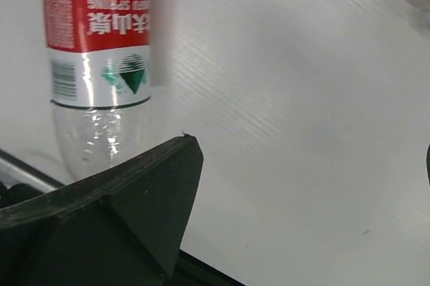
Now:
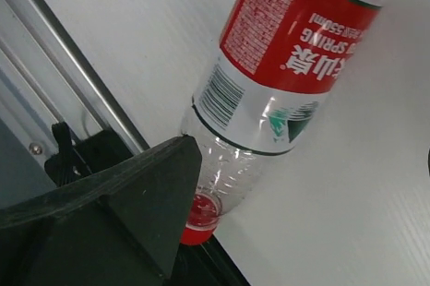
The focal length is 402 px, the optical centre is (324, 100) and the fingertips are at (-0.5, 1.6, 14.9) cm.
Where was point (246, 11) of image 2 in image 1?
[49, 10]
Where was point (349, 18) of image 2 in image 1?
out of view
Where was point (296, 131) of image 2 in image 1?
[136, 81]
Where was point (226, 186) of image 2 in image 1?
[114, 144]
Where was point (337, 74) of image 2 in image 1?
[140, 28]
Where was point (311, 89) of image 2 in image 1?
[122, 43]
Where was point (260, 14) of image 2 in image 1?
[56, 5]
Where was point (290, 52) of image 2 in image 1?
[87, 20]
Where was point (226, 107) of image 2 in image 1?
[69, 83]
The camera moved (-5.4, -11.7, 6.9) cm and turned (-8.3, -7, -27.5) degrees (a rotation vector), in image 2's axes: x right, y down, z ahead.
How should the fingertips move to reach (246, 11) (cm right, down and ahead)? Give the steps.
Same point in image 1: (49, 10)
Lens distortion: small
Corrected for the turn = (49, 10) rotated by (8.3, 7, 27.5) degrees = (183, -151)
Shift in y = -151 - 11 = -162 px
Pixels from centre = -151 - 100 = -251 px
Depth = (focal length * move down - pixels from centre * move ahead) / shift = (402 * (-11.7) - (-251) * 6.9) / (-162) = (-4703.4 - (-1731.9)) / (-162) = -2971.5 / (-162) = 18.3 cm
Right of the camera = (x - centre x) * depth / focal length = (246 - 324) * 18.3 / 402 = -3.6 cm
Down from the camera = (y - centre y) * depth / focal length = (11 - 100) * 18.3 / 402 = -4.1 cm
From the fingertips = (right, down, depth) - fingertips = (-3.6, -4.1, 18.3) - (-0.5, 1.6, 14.9) = (-3.1, -5.7, 3.4) cm
Would the fingertips close on that exact spot? no
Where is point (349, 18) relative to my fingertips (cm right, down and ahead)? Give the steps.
Same point in image 1: out of view, so can't triangulate
Depth by eye: about 17.2 cm
Right of the camera = (x - centre x) * depth / focal length = (349 - 324) * 17.2 / 402 = 1.1 cm
Down from the camera = (y - centre y) * depth / focal length = (18 - 100) * 17.2 / 402 = -3.5 cm
From the fingertips = (right, down, depth) - fingertips = (1.1, -3.5, 17.2) - (-0.5, 1.6, 14.9) = (1.6, -5.1, 2.3) cm
Would the fingertips close on that exact spot? no
